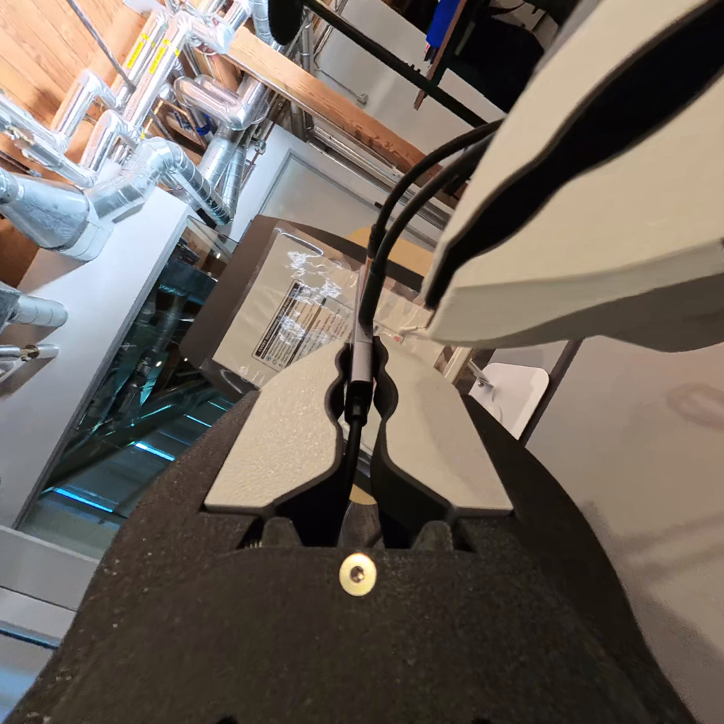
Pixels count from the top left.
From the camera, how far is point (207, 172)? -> 9.6 ft
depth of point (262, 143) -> 11.5 ft
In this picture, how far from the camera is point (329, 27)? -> 13.5 ft
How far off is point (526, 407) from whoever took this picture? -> 1.4 ft
